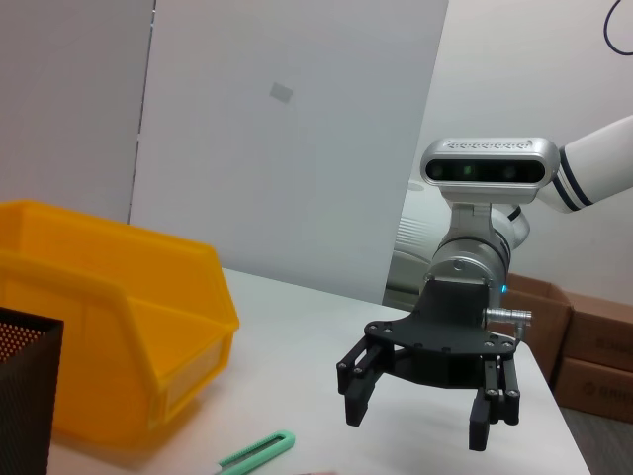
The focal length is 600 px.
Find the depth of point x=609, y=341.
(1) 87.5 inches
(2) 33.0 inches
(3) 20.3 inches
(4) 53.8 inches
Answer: 1
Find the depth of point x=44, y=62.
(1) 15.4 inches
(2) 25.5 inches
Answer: 2
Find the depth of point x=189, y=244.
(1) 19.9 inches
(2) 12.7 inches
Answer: 1
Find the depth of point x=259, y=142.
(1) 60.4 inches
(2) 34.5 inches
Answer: 2
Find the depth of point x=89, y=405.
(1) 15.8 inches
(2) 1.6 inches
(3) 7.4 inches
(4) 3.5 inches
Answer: 1
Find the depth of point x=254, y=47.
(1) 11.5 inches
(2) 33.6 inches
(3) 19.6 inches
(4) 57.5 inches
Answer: 2
